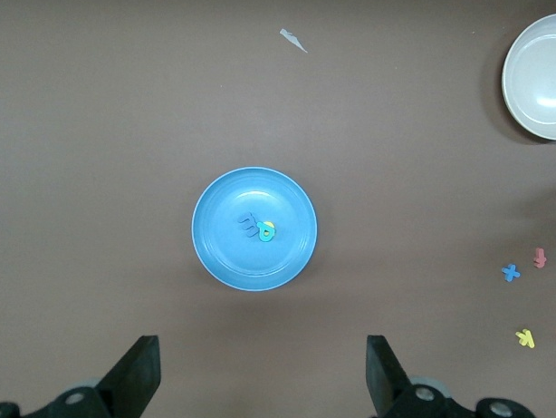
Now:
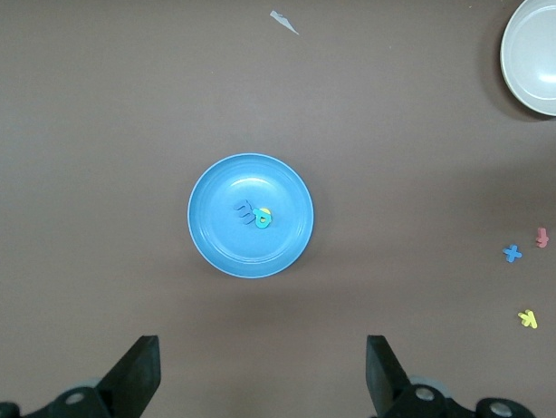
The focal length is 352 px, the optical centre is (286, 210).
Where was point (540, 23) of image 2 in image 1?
[539, 50]
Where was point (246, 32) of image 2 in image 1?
[256, 48]
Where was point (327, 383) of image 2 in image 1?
[325, 399]
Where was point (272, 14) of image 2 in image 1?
[281, 31]
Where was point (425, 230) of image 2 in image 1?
[425, 248]
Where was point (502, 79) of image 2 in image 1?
[503, 102]
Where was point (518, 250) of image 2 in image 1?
[516, 270]
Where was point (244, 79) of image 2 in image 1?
[253, 94]
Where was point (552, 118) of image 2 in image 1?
[551, 141]
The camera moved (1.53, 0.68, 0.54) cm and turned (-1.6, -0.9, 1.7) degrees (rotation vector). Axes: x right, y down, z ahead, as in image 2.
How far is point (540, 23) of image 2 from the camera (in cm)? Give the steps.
Same point in image 1: (539, 50)
Lens distortion: small
Without the rotation = (539, 50) rotated by (1.6, 0.9, -1.7) degrees = (546, 28)
Shift in x = 546 - 540 = 6 px, too small to triangulate
Depth ≈ 55.5 cm
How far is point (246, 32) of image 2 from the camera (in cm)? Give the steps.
Same point in image 1: (256, 48)
Lens distortion: small
Without the rotation = (256, 48) rotated by (1.6, 0.9, -1.7) degrees = (256, 37)
Shift in x = 256 - 246 = 10 px
Pixels from centre = 256 - 286 = -30 px
Depth = (focal length · move right - pixels from centre · move ahead) / shift = (352 · 1.53 - (-30) · 0.54) / 10 = (538.56 - (-16.2)) / 10 = 554.76 / 10 = 55.5 cm
